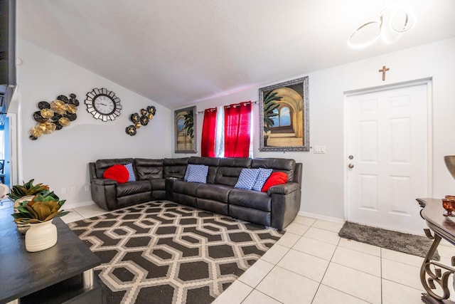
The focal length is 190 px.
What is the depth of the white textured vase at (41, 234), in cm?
109.1
